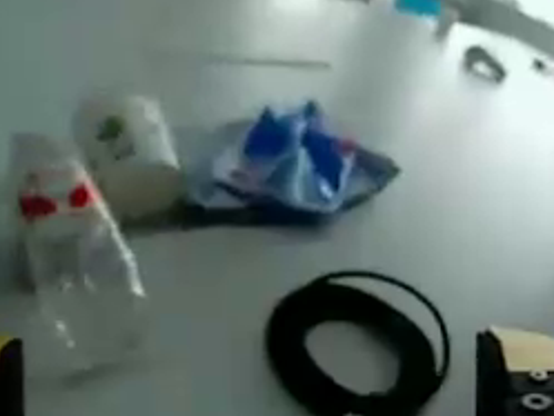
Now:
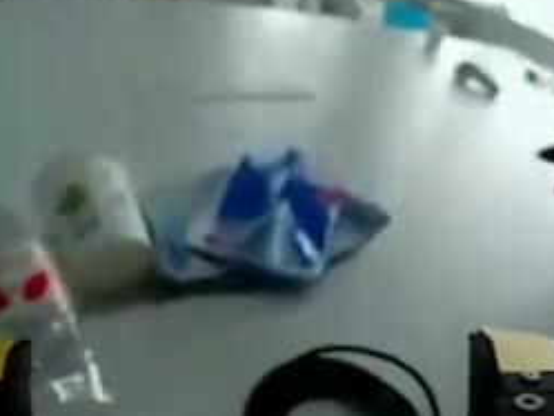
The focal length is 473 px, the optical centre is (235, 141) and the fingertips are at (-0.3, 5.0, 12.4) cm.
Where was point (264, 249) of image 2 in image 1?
[287, 184]
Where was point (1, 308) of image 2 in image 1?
[46, 214]
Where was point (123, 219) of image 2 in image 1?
[157, 146]
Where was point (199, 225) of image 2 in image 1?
[224, 162]
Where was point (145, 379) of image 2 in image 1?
[175, 294]
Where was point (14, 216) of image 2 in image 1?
[52, 143]
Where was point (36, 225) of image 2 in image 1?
[75, 151]
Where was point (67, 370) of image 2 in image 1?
[107, 271]
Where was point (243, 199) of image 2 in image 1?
[265, 142]
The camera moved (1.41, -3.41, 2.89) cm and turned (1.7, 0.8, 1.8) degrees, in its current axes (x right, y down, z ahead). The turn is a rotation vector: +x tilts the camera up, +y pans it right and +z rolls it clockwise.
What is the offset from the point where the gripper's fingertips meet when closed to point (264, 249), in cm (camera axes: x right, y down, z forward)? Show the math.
Match in image 1: (287, 184)
Lens distortion: small
Without the rotation = (287, 184) rotated by (-1.7, -0.8, -1.8) degrees = (282, 197)
Parallax in y = 197 - 249 = -52 px
Pixels from centre = 197 - 141 = 56 px
Depth = (focal length × move down - pixels from centre × move ahead) / parallax = (473 × (-3.41) - 56 × 2.89) / (-52) = (-1612.93 - 161.84) / (-52) = -1774.77 / (-52) = 34.1 cm
Right of the camera = (x - centre x) × depth / focal length = (264 - 235) × 34.1 / 473 = 2.1 cm
Down from the camera = (y - centre y) × depth / focal length = (249 - 141) × 34.1 / 473 = 7.8 cm
Offset = (right, down, depth) - fingertips = (2.1, 7.8, 34.1) - (-0.3, 5.0, 12.4) = (2.4, 2.8, 21.7) cm
Between the fingers? no
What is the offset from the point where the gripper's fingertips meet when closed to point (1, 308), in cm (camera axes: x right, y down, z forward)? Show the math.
Match in image 1: (46, 214)
Lens distortion: too large to triangulate
Estimated depth ≈ 20.5 cm
Right of the camera ≈ -11.7 cm
Down from the camera ≈ 8.3 cm
Offset = (right, down, depth) - fingertips = (-11.7, 8.3, 20.5) - (-0.3, 5.0, 12.4) = (-11.4, 3.3, 8.1) cm
Between the fingers? no
